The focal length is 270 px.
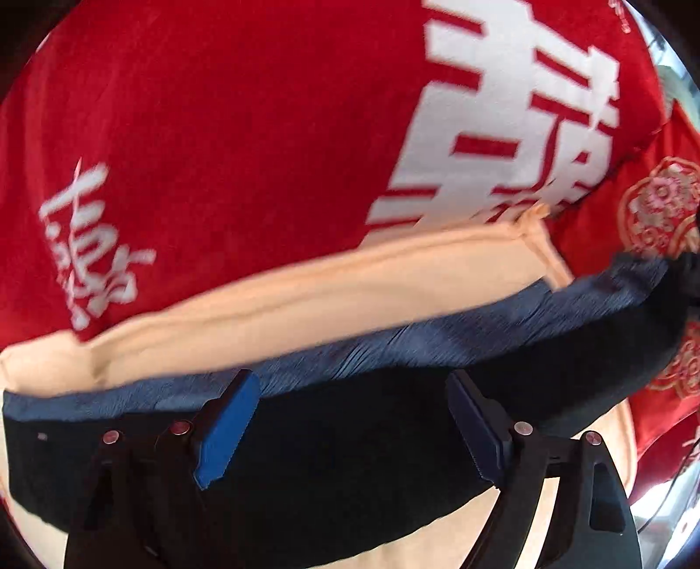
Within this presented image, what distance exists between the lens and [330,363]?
21.9cm

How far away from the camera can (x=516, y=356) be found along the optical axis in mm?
232

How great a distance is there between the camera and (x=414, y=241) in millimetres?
276

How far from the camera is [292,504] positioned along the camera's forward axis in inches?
6.07

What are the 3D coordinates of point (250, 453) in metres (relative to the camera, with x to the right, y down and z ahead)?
(-0.076, 0.120, 0.174)

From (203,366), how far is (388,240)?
21.0 cm

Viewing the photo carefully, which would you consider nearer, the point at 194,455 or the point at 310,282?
the point at 194,455

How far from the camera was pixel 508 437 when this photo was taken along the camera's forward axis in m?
0.069

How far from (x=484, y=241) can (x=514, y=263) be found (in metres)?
0.051

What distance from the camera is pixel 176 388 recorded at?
0.190 m

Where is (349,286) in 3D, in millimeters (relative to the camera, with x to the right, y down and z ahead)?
(0, -10, 255)

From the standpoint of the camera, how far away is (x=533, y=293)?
0.892ft

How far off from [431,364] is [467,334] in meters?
0.050

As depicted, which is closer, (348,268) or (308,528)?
(308,528)

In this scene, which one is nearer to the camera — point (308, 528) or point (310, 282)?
point (308, 528)

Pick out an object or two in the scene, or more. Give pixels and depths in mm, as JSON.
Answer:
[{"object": "blue patterned waistband", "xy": [438, 346], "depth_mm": 234}, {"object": "black pants", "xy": [350, 460], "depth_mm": 177}, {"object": "peach cushion", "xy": [306, 289], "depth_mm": 246}]

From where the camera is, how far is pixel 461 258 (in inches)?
11.20
